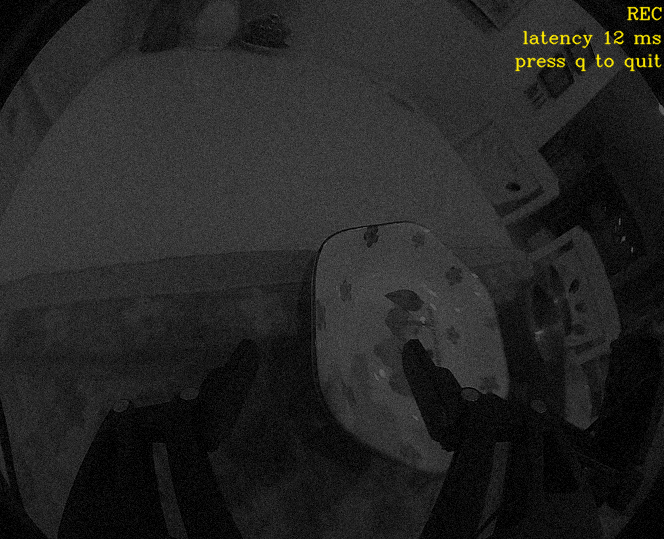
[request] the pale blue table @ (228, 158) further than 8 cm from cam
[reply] Yes
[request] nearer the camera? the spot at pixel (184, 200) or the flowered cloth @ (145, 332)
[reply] The flowered cloth @ (145, 332)
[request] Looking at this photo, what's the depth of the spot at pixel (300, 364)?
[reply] Around 14.8 cm
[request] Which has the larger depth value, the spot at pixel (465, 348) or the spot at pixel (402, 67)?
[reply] The spot at pixel (402, 67)
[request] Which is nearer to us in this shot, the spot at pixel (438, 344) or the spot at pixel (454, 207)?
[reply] The spot at pixel (438, 344)
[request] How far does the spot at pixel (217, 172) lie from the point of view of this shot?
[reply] Around 19.3 cm
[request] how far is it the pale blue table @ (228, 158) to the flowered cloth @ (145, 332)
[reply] Around 16.8 cm
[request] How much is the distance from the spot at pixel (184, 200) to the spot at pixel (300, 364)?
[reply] Around 14.8 cm
